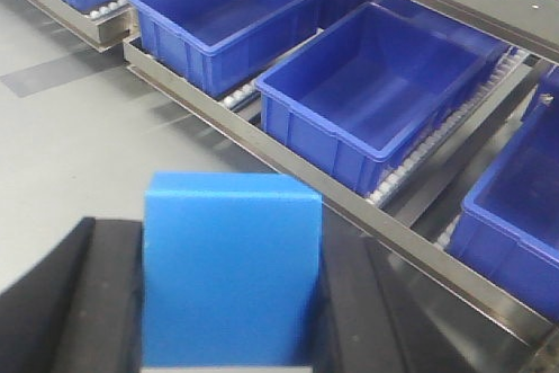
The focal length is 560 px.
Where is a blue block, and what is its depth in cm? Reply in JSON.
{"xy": [232, 245], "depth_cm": 10.4}
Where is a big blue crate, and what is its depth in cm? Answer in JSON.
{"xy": [351, 101], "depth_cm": 142.4}
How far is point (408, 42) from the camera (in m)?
1.438
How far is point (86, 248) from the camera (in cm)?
10.2
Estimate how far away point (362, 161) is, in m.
1.141
